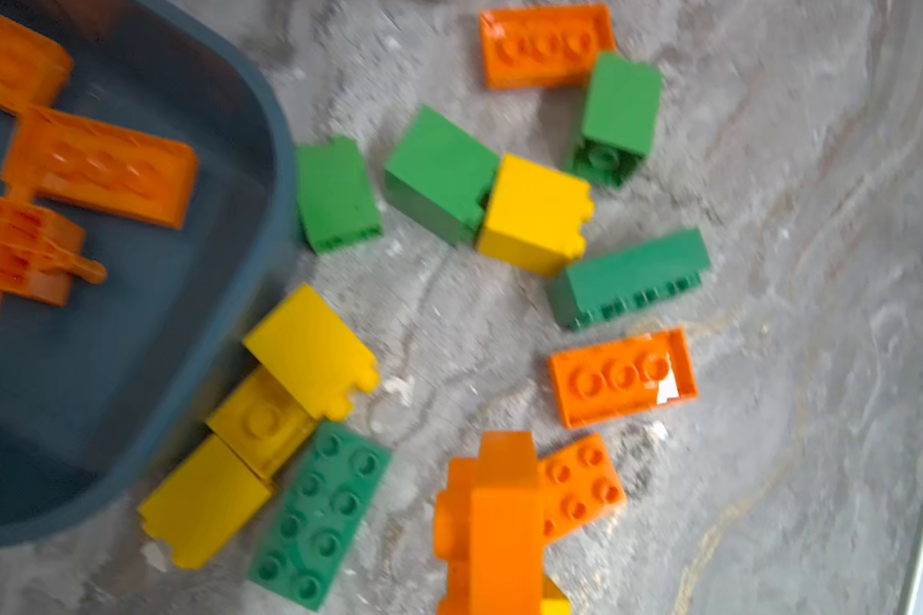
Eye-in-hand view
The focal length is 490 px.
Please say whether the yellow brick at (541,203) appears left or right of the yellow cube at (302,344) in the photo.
right
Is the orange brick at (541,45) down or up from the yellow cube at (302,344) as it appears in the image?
up
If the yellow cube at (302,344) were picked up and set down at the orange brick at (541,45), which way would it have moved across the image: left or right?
right
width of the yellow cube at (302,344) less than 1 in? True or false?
false
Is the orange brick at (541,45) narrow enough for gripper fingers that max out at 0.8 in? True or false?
false
